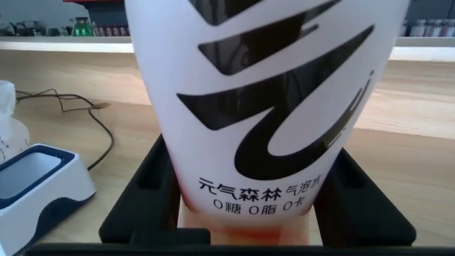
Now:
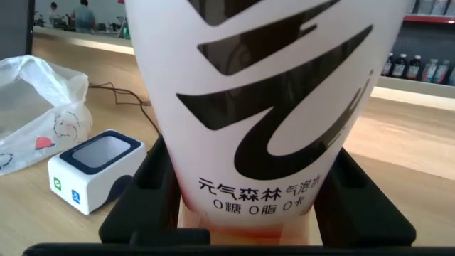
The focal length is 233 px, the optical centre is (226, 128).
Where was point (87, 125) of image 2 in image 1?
[20, 141]
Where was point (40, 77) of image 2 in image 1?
out of view
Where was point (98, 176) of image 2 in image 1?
[13, 208]
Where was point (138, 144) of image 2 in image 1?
[72, 156]
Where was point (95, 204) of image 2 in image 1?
[17, 243]
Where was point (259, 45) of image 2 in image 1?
on the gripper
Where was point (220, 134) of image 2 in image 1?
moved
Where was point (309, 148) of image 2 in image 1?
on the gripper
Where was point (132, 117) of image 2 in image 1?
[81, 124]
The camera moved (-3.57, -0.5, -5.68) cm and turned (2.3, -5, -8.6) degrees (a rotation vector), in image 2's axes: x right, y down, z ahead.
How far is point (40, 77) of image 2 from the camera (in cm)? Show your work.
In image 1: out of view, so can't triangulate
Estimated depth ~ 50.7 cm
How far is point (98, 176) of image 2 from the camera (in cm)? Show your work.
In image 1: (13, 208)
Lens distortion: small
With the camera's turn undone = (13, 208) rotated by (-2.3, 5, 8.6) degrees = (36, 183)
Parallax in x = 36 - 98 = -62 px
Pixels from centre = 36 - 226 = -190 px
Depth = (focal length * move right - pixels from centre * move ahead) / parallax = (233 * (-3.57) - (-190) * (-5.68)) / (-62) = (-831.81 - 1079.2) / (-62) = -1911.01 / (-62) = 30.8 cm
